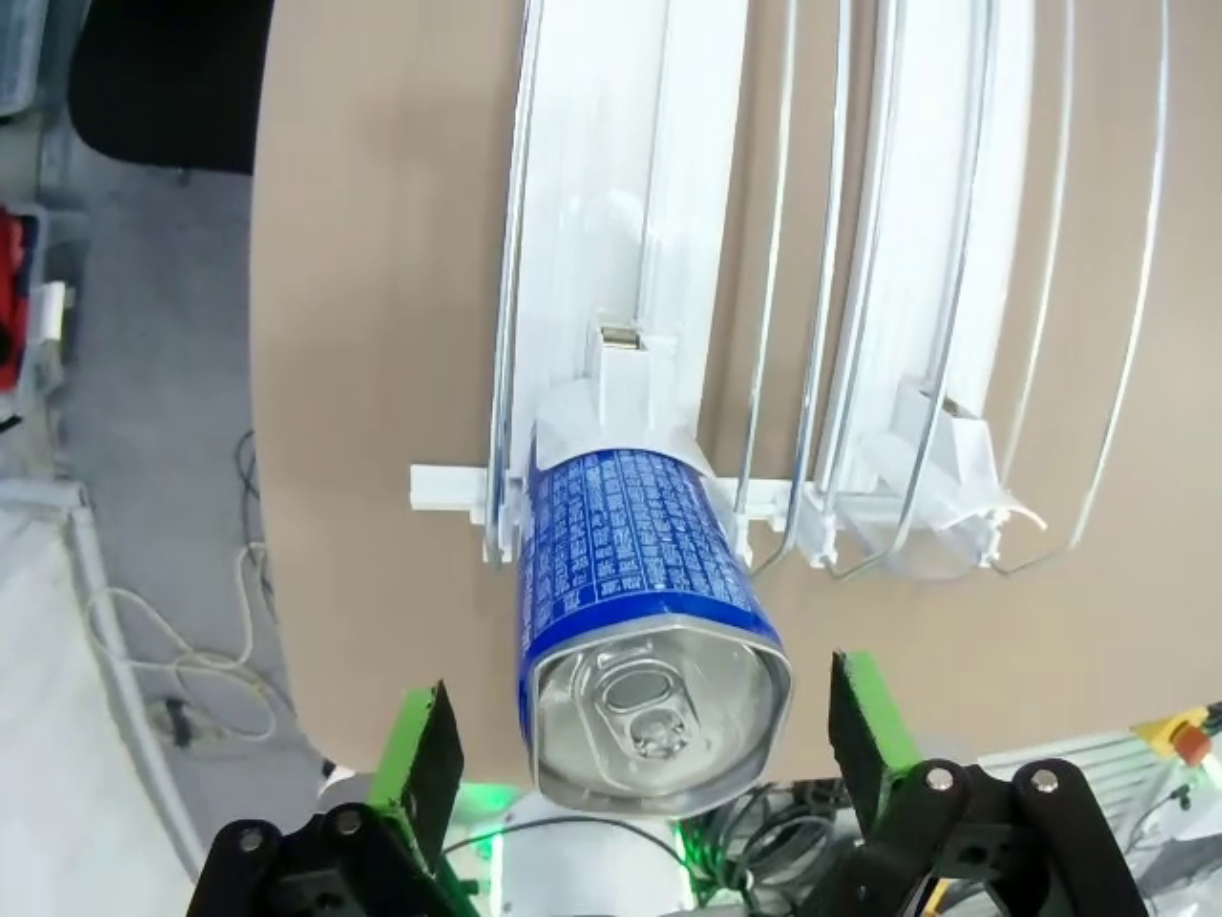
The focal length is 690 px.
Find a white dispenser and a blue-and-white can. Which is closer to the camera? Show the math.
White dispenser: at (631, 230), depth ≈ 21.1 cm
Blue-and-white can: at (642, 612), depth ≈ 11.2 cm
Compare the depths: 11.2 < 21.1
Closer to the camera: blue-and-white can
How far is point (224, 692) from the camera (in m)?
1.34
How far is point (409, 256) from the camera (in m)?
0.21
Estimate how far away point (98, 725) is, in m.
1.20
